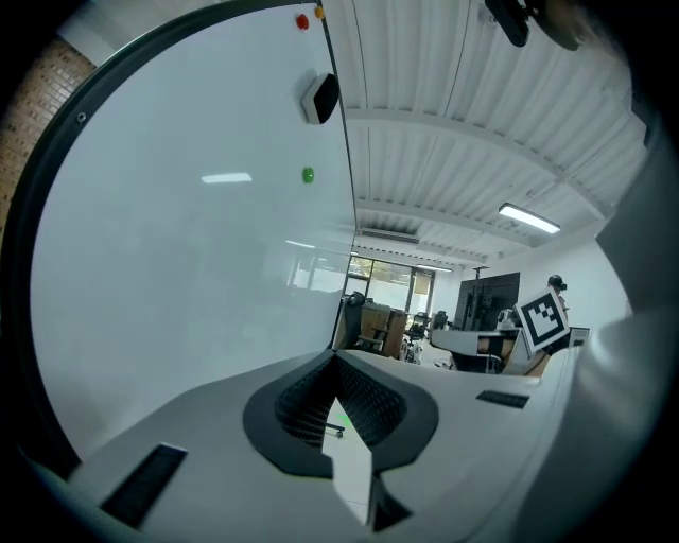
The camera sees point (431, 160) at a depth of 154.4 centimeters.
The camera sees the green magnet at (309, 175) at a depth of 27.5 centimeters.
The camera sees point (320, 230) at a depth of 42.4 centimeters.
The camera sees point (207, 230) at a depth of 11.6 centimeters.
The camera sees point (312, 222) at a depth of 35.3 centimeters.
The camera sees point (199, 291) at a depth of 11.9 centimeters.
